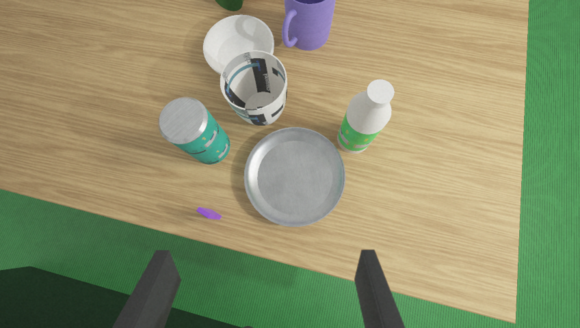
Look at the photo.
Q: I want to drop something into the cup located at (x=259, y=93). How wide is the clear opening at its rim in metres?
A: approximately 0.092 m
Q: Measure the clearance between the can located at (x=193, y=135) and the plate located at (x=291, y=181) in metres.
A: approximately 0.039 m
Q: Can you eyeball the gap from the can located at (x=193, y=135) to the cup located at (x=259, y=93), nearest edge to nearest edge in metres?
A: approximately 0.030 m
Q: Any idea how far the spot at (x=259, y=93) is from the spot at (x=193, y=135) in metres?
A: approximately 0.177 m
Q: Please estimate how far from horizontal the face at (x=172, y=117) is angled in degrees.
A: approximately 0°
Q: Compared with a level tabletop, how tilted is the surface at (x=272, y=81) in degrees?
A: approximately 77°
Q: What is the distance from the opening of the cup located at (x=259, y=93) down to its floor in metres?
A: approximately 0.092 m
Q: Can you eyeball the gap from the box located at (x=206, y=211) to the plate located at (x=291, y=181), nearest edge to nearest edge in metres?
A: approximately 0.053 m
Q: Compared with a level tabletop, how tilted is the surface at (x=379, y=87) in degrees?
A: approximately 0°
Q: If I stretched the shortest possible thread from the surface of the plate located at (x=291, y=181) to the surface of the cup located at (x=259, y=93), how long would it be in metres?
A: approximately 0.015 m
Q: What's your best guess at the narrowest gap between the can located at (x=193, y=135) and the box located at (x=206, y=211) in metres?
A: approximately 0.075 m
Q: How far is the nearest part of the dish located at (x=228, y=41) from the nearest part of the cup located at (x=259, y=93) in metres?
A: approximately 0.013 m
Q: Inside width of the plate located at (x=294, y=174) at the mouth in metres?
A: approximately 0.159 m
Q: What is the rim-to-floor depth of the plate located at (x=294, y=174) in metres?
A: approximately 0.015 m
